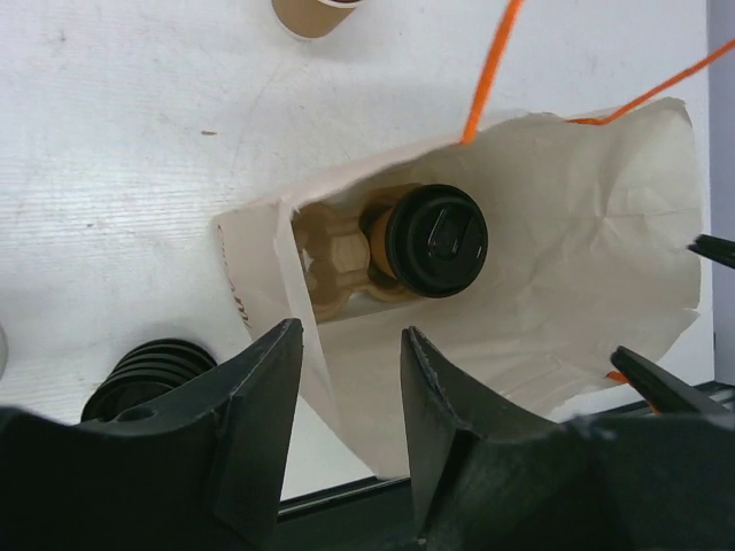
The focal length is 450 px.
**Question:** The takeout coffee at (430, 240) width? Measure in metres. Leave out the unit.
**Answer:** 0.084

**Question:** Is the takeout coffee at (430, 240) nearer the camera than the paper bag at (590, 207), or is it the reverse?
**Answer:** paper bag

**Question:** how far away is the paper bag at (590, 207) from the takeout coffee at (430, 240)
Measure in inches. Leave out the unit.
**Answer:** 4.4

